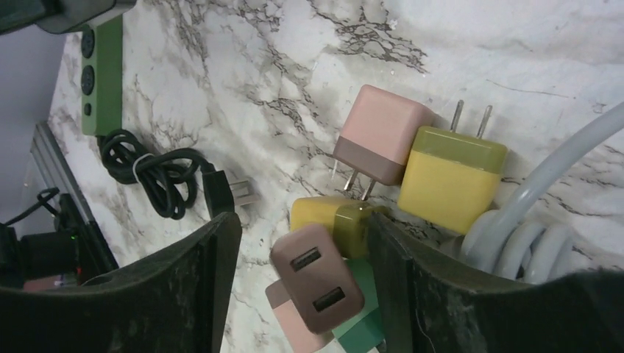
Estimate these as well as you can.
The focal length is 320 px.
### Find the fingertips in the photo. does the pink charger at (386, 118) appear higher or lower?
Higher

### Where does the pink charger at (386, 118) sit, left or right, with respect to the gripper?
Right

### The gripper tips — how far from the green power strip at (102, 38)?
About 386 mm

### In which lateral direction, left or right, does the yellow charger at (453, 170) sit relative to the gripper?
Right

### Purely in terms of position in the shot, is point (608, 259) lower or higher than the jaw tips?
Lower

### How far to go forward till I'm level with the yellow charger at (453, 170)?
About 16 mm

